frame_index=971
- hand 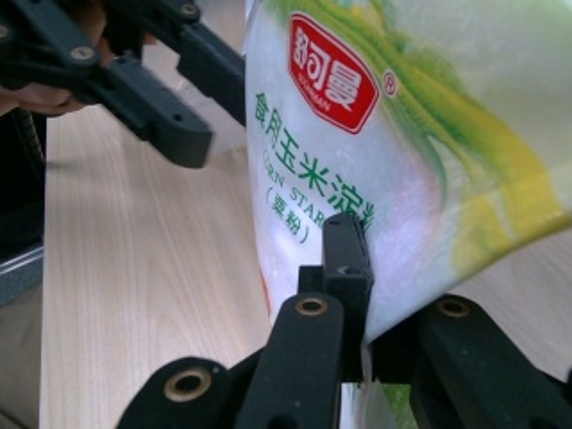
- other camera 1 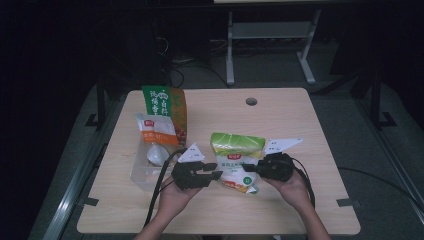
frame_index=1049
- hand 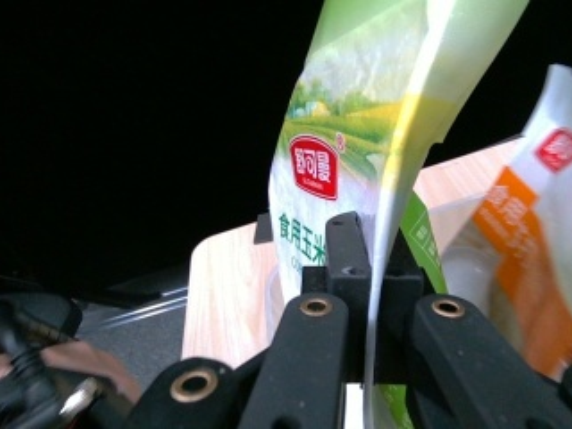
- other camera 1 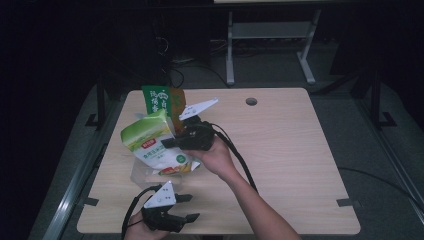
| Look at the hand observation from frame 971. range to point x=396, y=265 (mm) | 79 |
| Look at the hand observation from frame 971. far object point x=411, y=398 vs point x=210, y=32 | point x=210, y=32 |
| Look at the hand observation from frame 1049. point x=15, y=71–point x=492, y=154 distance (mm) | 873 |
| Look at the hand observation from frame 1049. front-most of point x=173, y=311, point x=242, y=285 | point x=242, y=285 |
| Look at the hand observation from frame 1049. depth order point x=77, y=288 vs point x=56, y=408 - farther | point x=77, y=288 |
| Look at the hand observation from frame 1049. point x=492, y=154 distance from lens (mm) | 408 |
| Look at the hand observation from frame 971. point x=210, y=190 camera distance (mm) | 281 |
